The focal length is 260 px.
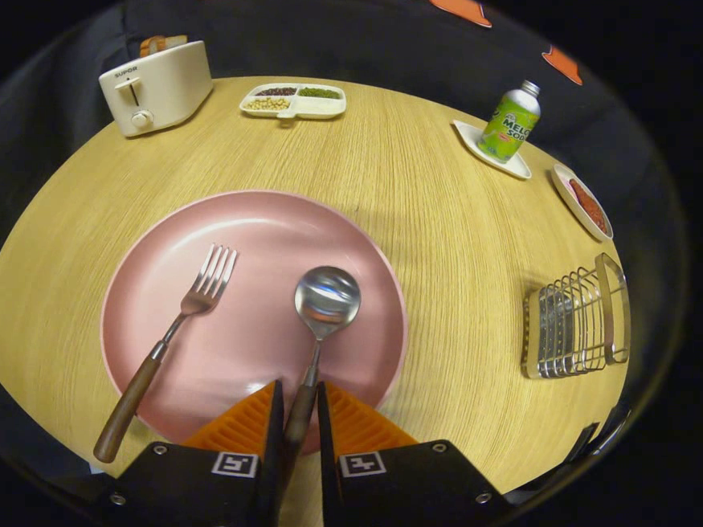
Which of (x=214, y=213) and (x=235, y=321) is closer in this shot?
(x=235, y=321)

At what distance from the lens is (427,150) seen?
33.0 centimetres

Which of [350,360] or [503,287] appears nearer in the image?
[350,360]

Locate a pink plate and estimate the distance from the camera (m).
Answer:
(263, 221), 0.205 m

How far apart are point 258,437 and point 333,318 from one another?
0.099m

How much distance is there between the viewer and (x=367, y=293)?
0.618 feet

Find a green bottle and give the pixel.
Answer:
[508, 124]

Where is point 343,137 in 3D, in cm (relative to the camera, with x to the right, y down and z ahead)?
(-0.3, -18.9, 31.0)

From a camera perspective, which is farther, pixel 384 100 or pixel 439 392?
pixel 384 100

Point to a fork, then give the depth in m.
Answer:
(203, 292), 0.167 m

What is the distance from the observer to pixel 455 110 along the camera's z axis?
46.8 cm

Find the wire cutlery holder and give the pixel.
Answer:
[576, 321]

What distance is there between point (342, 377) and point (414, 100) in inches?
22.79

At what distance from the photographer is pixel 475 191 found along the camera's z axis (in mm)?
301

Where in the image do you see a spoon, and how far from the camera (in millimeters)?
(327, 300), 169 millimeters

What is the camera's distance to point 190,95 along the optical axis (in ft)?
0.849

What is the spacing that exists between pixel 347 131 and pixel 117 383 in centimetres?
39.9

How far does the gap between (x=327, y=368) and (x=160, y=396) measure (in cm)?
12.2

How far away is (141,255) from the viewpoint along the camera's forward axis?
6.04 inches

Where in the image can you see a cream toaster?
(157,86)

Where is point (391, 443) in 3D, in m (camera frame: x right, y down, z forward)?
(0.020, 0.079, 0.079)

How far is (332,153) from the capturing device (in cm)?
28.6

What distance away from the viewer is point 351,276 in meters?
0.183
